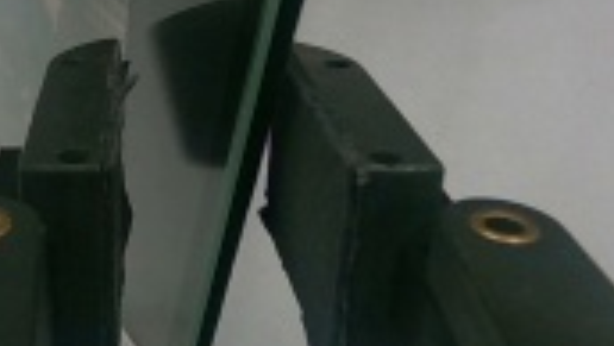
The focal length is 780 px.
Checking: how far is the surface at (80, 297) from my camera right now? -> approximately 0.081 metres
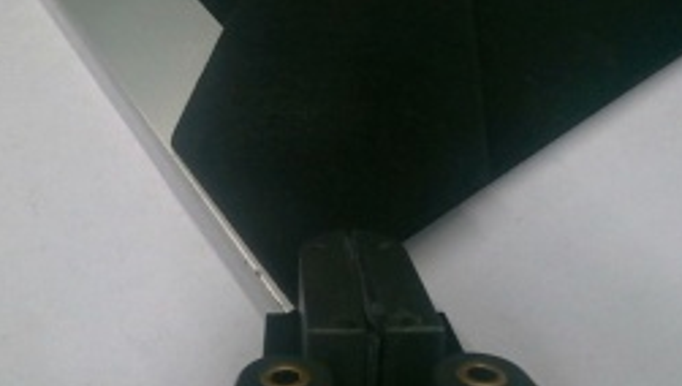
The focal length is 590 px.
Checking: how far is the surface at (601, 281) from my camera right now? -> approximately 0.119 metres
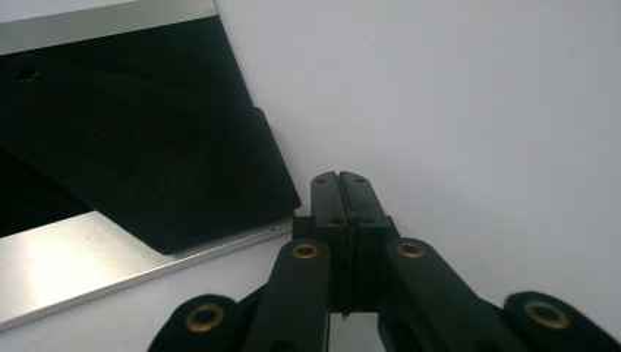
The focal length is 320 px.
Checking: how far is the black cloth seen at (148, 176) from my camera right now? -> approximately 0.123 metres
